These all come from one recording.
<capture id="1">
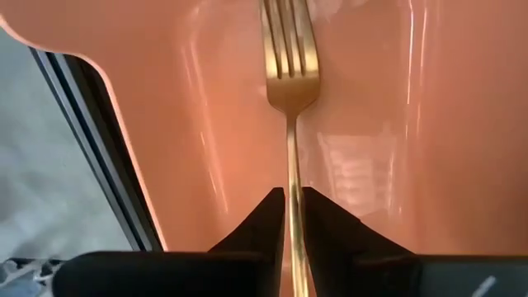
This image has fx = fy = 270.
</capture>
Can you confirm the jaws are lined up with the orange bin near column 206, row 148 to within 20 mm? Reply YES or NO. NO
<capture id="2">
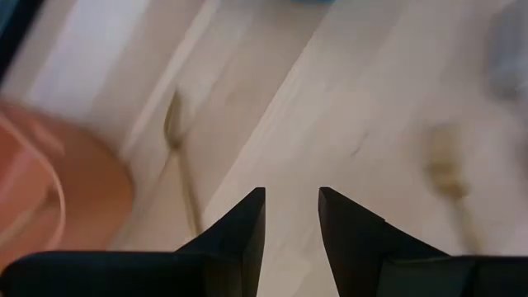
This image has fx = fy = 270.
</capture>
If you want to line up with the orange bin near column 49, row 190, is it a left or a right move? left
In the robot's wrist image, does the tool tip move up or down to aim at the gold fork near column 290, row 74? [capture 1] up
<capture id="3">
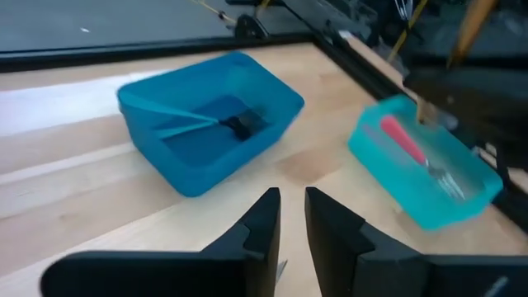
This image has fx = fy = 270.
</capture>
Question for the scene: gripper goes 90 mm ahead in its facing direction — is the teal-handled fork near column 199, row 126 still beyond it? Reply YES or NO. YES
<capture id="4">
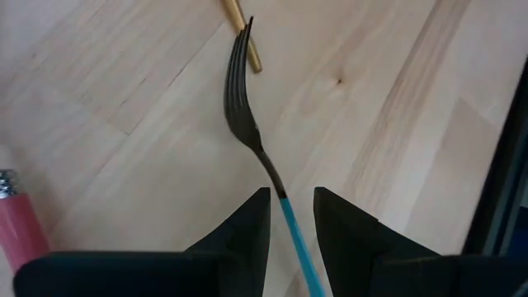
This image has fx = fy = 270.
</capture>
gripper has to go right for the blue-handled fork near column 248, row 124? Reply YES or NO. NO
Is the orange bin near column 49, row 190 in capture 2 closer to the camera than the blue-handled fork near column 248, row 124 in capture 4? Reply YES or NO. NO
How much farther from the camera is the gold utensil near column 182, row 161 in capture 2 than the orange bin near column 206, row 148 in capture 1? 52 mm
